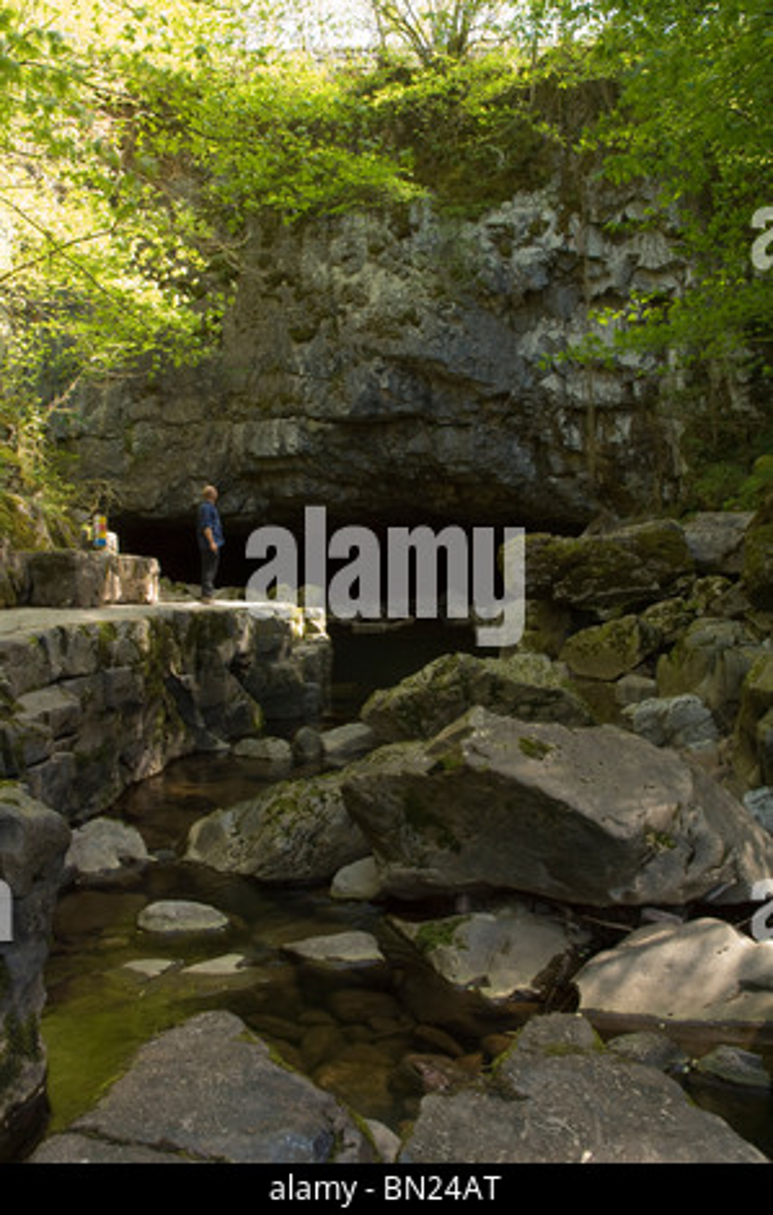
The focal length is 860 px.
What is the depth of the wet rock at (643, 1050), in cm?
410.9
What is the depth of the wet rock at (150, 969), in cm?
516.8
